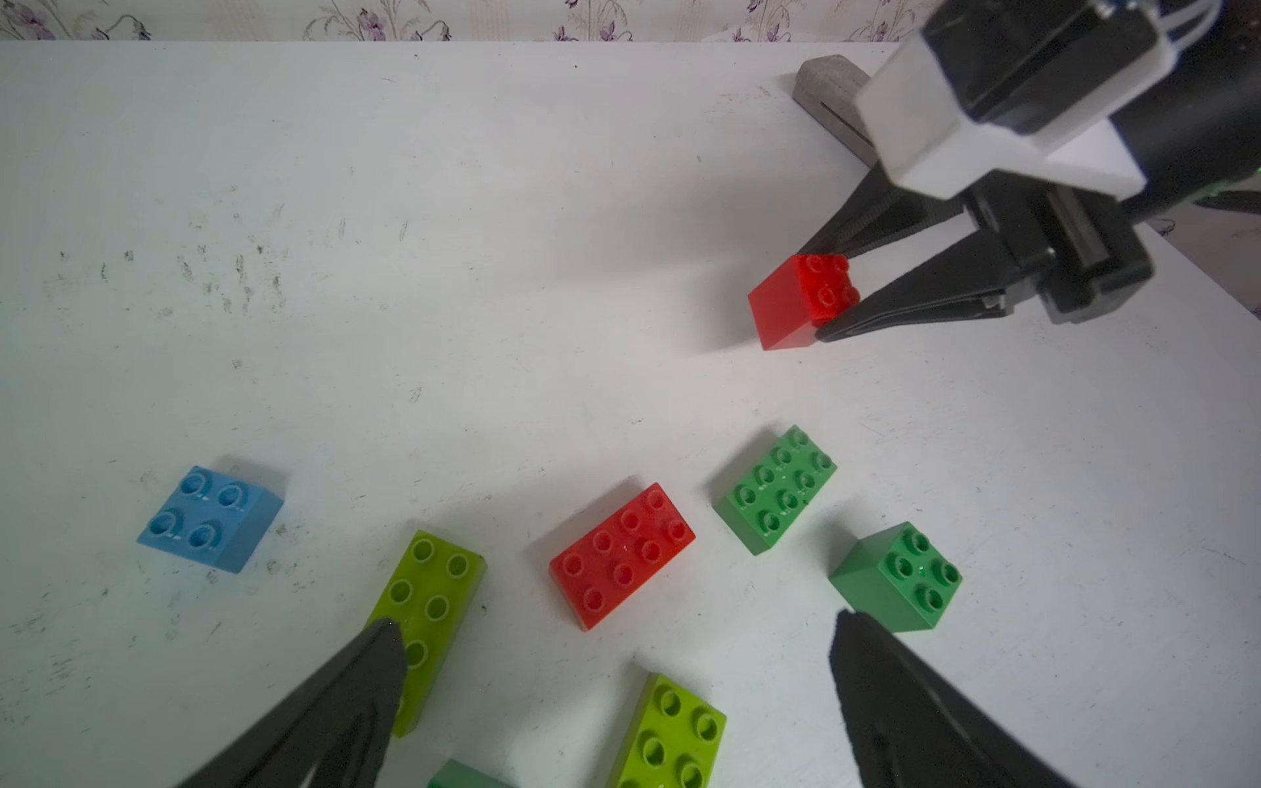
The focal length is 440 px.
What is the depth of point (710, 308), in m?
0.308
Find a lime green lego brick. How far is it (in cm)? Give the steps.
Pixel: (667, 756)
Endpoints: (629, 729), (715, 758)
Size in pixels = √((715 - 629)² + (758 - 729)²) = 91 px
Real size ≈ 3.5 cm
Distance from the camera = focal length · real size / size in pixels = 440 · 3.5 / 91 = 16.9 cm
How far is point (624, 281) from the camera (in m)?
0.305
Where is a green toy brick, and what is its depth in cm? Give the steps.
Pixel: (781, 485)
Endpoints: (735, 532), (820, 449)
Size in pixels = √((820 - 735)² + (532 - 449)²) = 119 px
Real size ≈ 6.4 cm
Distance from the camera = focal length · real size / size in pixels = 440 · 6.4 / 119 = 23.7 cm
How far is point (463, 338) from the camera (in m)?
0.263
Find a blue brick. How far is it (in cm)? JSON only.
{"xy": [217, 515], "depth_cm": 18.1}
